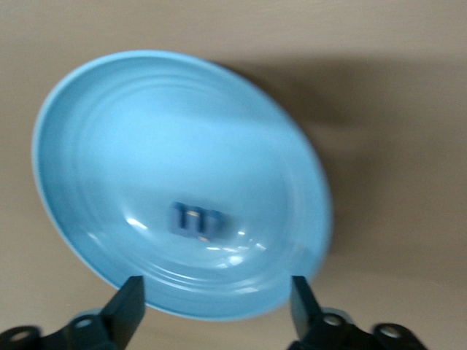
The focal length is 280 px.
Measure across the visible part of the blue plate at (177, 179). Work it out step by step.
True size ~ 19.1 cm
Opposite edges: (41, 107), (322, 260)
Size in the image = sqrt((322 - 41)**2 + (260 - 107)**2) = 320 px
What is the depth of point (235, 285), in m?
0.219
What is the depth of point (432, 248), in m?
0.180
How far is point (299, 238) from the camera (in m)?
0.182
